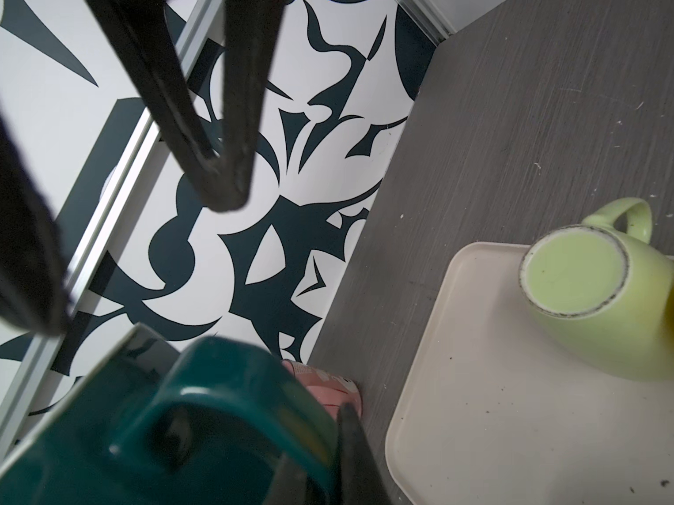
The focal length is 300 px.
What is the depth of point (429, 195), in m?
0.480
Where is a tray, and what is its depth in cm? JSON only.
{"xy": [527, 441], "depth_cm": 25.1}
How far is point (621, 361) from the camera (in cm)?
18.8
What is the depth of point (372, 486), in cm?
6.3
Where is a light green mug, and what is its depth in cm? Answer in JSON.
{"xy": [601, 287], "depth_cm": 16.7}
